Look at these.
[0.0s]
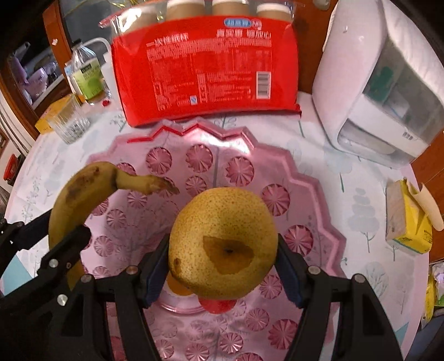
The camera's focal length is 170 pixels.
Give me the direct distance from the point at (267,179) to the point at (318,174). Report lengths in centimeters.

~11.3 cm.

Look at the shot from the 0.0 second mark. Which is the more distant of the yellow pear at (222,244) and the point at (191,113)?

The point at (191,113).

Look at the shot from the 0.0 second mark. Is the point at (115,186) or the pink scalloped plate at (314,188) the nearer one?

The point at (115,186).

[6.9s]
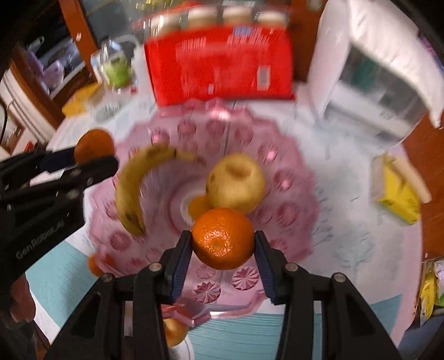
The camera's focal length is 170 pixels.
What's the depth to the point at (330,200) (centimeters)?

~22.9 cm.

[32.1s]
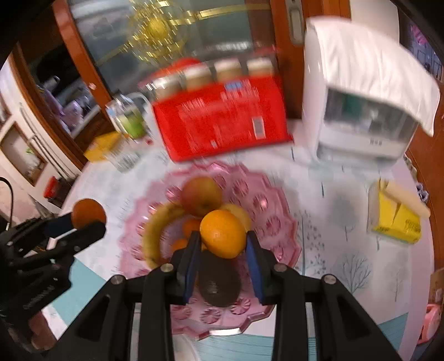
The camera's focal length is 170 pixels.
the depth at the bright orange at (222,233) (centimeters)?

~11.0 cm.

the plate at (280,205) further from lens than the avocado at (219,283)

Yes.

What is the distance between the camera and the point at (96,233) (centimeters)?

~11.9 cm.

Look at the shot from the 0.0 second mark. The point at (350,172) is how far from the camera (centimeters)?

~21.5 cm.

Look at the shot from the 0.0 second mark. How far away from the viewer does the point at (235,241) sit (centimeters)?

~8.4 cm.

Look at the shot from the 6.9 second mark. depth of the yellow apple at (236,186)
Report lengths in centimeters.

~16.8 cm.

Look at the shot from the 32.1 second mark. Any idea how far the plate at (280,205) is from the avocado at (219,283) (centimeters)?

~13.5 cm.

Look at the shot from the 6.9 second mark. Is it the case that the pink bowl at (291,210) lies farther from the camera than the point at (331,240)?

No.

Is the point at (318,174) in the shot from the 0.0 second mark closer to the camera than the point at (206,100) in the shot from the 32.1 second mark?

Yes.

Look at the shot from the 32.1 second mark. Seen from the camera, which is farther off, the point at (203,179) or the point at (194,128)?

The point at (194,128).

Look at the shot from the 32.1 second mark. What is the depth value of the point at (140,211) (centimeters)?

~27.8 cm.

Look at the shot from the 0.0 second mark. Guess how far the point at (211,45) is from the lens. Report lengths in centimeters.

~15.6 cm.

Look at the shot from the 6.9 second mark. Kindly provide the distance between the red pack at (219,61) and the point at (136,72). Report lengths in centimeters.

~23.6 cm.

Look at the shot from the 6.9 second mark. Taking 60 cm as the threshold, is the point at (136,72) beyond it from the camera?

No.

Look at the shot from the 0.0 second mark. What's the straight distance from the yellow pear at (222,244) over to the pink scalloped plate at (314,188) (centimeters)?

~9.2 cm.

